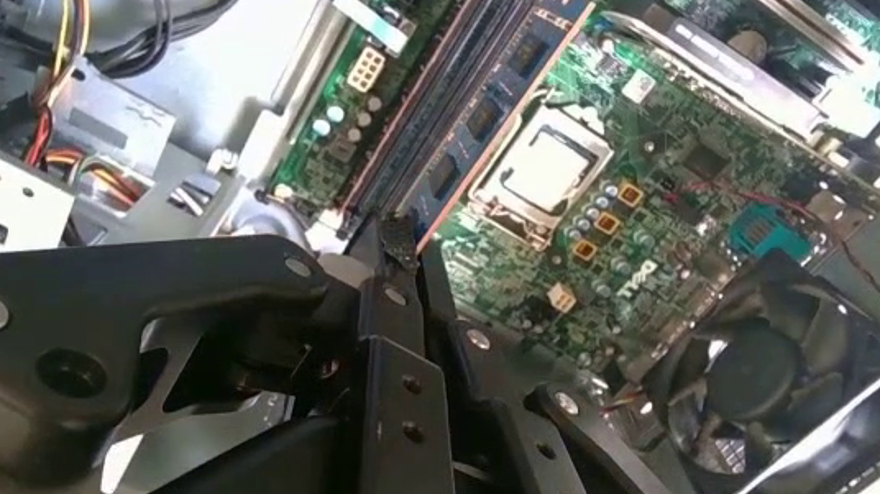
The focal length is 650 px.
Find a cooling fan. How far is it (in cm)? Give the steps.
Pixel: (782, 355)
Edges: (686, 467), (867, 322)
Size in pixels = sqrt((867 - 686)^2 + (467 - 322)^2) = 232 px
Physical size ≈ 9.1 cm
Depth = focal length * physical size / size in pixels = 650 * 9.1 / 232 = 25.5 cm
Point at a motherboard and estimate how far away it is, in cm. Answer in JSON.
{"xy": [636, 97], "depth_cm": 31.6}
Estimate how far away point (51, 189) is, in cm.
19.6
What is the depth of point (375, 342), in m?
0.10
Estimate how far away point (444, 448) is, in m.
0.08
